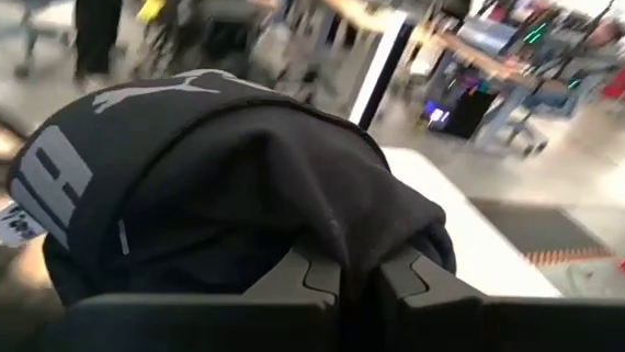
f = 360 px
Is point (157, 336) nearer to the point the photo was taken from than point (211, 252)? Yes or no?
Yes.
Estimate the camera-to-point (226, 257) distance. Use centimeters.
10.0 centimeters.
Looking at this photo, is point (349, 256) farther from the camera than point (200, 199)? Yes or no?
No.
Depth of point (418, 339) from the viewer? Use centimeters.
5.0 centimeters.
